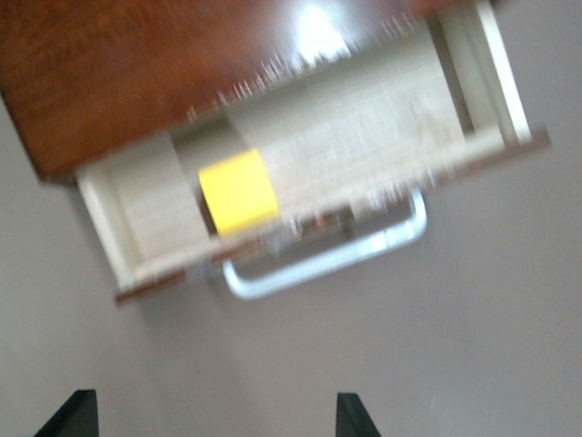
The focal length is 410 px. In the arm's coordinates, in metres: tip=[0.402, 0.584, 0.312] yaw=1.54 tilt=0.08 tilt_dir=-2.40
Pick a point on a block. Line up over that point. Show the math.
Block: at (237, 191)
Spot straight below the gripper: (250, 288)
Error right in the picture: about -0.002 m
Error up in the picture: about 0.098 m
Picture right, in the arm's axes = (cos(yaw), sin(yaw)) = (cos(1.54), sin(1.54)) = (0.031, 1.000)
Picture up, in the arm's axes = (-sin(yaw), cos(yaw)) = (-1.000, 0.031)
Move = error right * picture right + error up * picture up = -0.002 * (0.031, 1.000) + 0.098 * (-1.000, 0.031) = (-0.098, 0.001) m
Goal = tip + move = (0.402, 0.584) + (-0.098, 0.001) = (0.304, 0.585) m
Length of the move = sqrt((-0.098)^2 + 0.001^2) = 0.098 m
Already lined up (within 0.02 m)? 0.098 >= 0.02, so no
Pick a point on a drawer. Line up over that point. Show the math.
Drawer: at (360, 117)
Spot straight below the gripper: (250, 288)
Error right in the picture: about 0.099 m
Error up in the picture: about 0.163 m
Picture right, in the arm's axes = (cos(yaw), sin(yaw)) = (cos(1.54), sin(1.54)) = (0.031, 1.000)
Picture up, in the arm's axes = (-sin(yaw), cos(yaw)) = (-1.000, 0.031)
Move = error right * picture right + error up * picture up = 0.099 * (0.031, 1.000) + 0.163 * (-1.000, 0.031) = (-0.160, 0.104) m
Goal = tip + move = (0.402, 0.584) + (-0.160, 0.104) = (0.242, 0.688) m
Length of the move = sqrt((-0.160)^2 + 0.104^2) = 0.191 m
Already lined up (within 0.02 m)? 0.191 >= 0.02, so no
